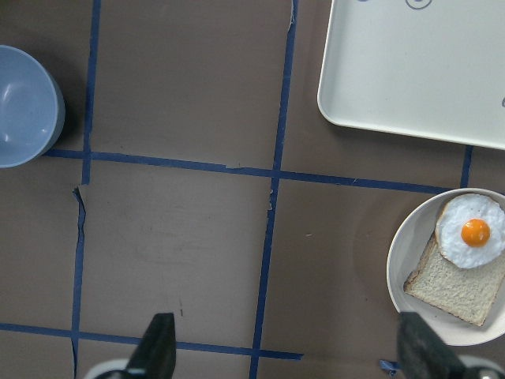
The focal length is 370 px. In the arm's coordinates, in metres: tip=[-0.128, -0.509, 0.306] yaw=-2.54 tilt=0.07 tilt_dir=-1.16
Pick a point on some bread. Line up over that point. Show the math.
Bread: at (463, 292)
Going straight down, the gripper lands at: (263, 225)
Gap right in the picture ≈ 0.250 m
Gap up in the picture ≈ -0.088 m
Picture right, in the arm's axes = (cos(yaw), sin(yaw)) = (cos(-2.54), sin(-2.54)) = (-0.824, -0.566)
Picture up, in the arm's axes = (-sin(yaw), cos(yaw)) = (0.566, -0.824)
Move = gap right × picture right + gap up × picture up = 0.250 × (-0.824, -0.566) + (-0.088) × (0.566, -0.824) = (-0.256, -0.069) m
Goal = tip + move = (-0.128, -0.509) + (-0.256, -0.069) = (-0.384, -0.578) m
Distance to move = √((-0.256)² + (-0.069)²) = 0.265 m
Lined up before moving (within 0.02 m)? 0.265 ≥ 0.02, so no
